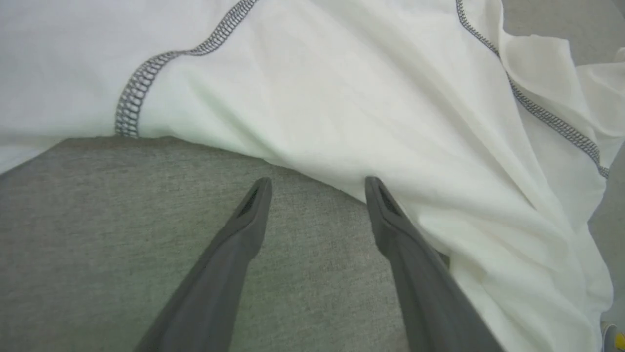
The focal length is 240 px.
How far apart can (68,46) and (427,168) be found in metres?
0.18

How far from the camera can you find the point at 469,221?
133 millimetres

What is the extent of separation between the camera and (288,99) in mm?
125

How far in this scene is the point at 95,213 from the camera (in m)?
0.10

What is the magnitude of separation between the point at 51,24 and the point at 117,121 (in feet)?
0.20

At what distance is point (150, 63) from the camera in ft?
0.35

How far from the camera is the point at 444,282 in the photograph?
0.06 meters

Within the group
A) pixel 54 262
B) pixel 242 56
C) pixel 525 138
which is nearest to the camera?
pixel 54 262

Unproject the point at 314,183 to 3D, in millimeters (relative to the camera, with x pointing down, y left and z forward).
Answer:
(9, -1, 124)

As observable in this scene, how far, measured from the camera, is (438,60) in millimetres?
158

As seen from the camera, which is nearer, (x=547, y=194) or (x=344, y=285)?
(x=344, y=285)

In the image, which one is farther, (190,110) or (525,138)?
(525,138)

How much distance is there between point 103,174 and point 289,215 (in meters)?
0.08

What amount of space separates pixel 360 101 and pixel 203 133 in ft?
0.28

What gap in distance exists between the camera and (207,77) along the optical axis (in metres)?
0.11

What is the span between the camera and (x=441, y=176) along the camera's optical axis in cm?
13.1

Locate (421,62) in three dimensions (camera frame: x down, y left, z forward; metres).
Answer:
(-0.066, -0.070, 0.150)

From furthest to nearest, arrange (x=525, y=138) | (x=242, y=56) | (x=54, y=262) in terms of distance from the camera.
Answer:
1. (x=525, y=138)
2. (x=242, y=56)
3. (x=54, y=262)

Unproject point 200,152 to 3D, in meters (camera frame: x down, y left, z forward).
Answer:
(-0.007, 0.053, 0.112)

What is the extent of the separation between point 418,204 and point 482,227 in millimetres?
41

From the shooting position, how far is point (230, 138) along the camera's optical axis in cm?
11.3

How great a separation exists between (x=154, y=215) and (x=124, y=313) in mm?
41

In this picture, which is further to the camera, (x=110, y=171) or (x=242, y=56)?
(x=242, y=56)
